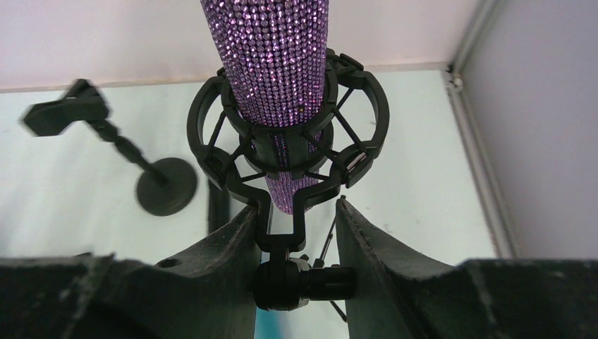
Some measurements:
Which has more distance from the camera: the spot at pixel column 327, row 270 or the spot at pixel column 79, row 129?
The spot at pixel column 79, row 129 is more distant.
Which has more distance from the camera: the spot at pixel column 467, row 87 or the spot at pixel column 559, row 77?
The spot at pixel column 467, row 87 is more distant.
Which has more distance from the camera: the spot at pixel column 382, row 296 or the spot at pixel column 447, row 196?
The spot at pixel column 447, row 196 is more distant.
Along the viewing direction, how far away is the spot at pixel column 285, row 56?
Roughly 3.9 inches.
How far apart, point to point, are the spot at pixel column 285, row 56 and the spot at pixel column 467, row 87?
Around 25.3 inches.
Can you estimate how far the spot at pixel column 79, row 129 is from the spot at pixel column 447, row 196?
Looks like 28.3 inches.
